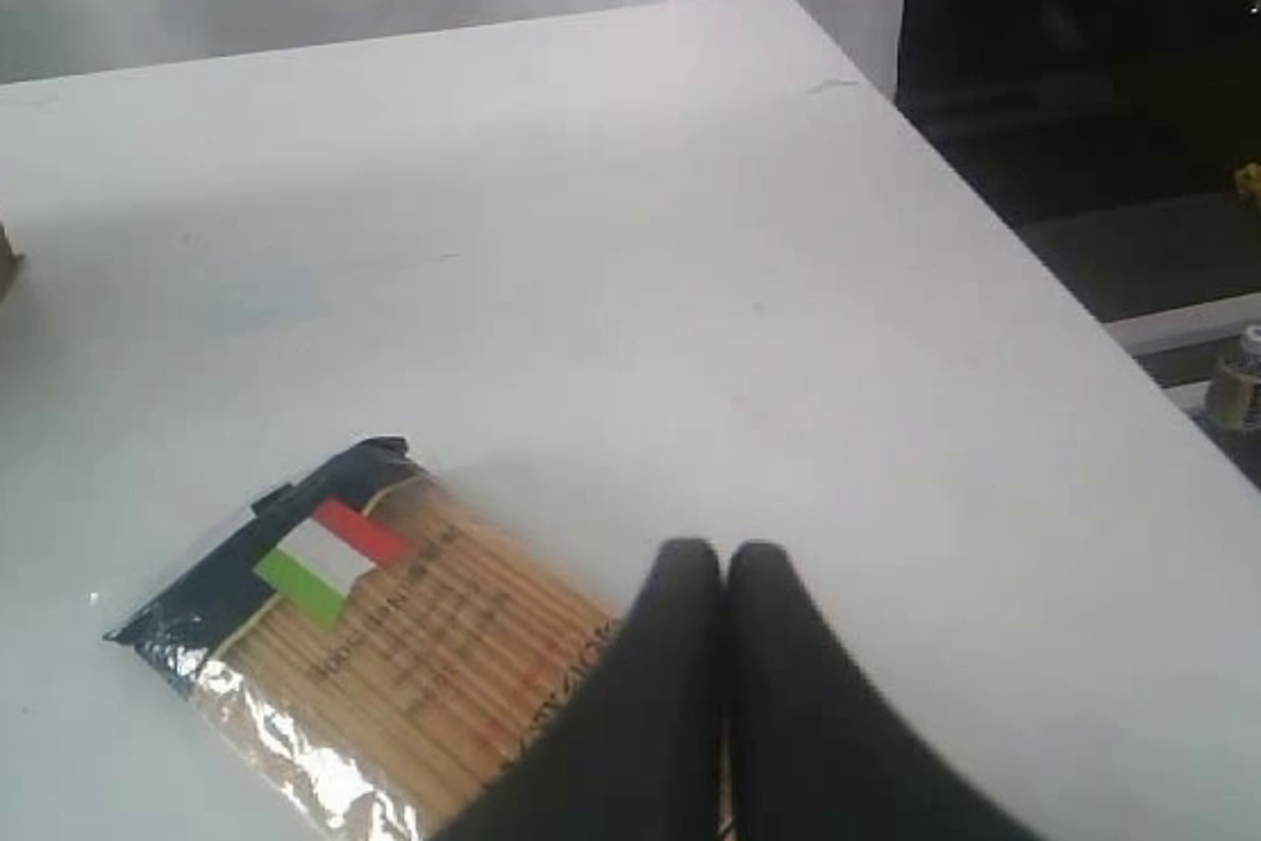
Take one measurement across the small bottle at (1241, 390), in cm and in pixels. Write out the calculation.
Real size: about 10.0 cm
Opposite edges: (1230, 431), (1260, 326)
Size in pixels = sqrt((1260 - 1230)^2 + (431 - 326)^2) = 109 px
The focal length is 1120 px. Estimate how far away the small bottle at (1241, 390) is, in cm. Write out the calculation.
Distance from the camera = focal length * real size / size in pixels = 1120 * 10.0 / 109 = 102.8 cm
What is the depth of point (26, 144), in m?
0.584
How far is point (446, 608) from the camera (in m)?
0.304
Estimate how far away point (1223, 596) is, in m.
0.339
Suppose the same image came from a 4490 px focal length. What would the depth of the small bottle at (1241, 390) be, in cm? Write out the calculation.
Distance from the camera = focal length * real size / size in pixels = 4490 * 10.0 / 109 = 411.9 cm
